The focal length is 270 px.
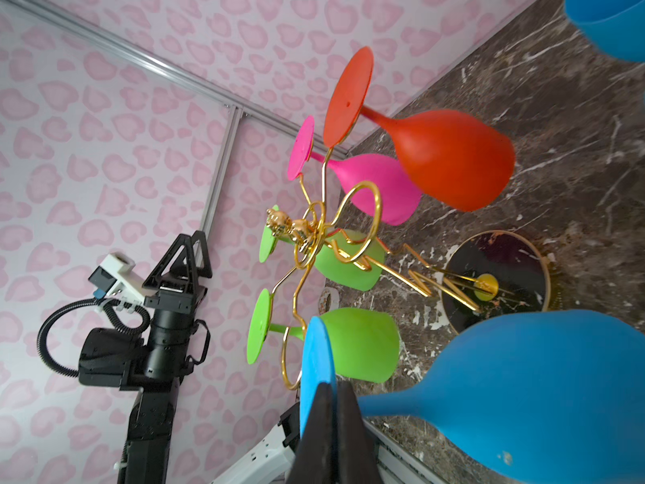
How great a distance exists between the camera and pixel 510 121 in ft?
1.376

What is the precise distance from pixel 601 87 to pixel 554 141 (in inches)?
2.66

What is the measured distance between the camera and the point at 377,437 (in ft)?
1.695

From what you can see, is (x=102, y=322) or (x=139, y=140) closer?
(x=102, y=322)

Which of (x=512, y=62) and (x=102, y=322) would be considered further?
(x=102, y=322)

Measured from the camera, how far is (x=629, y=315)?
0.828 feet

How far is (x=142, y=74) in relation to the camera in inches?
30.98

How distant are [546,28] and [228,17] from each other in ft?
2.049

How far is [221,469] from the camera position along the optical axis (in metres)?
0.769

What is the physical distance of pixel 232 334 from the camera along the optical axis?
0.818m

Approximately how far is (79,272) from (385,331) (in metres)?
0.768

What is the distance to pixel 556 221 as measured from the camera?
1.076 feet

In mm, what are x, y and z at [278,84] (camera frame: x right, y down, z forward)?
(-124, -424, 787)

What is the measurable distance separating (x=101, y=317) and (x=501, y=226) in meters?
0.892

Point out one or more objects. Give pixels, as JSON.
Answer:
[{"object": "wine glass rack", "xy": [308, 234]}]

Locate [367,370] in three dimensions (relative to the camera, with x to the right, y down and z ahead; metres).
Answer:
(0.054, 0.142, 0.317)

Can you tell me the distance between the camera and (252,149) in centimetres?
89.9

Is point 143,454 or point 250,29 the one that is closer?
point 143,454
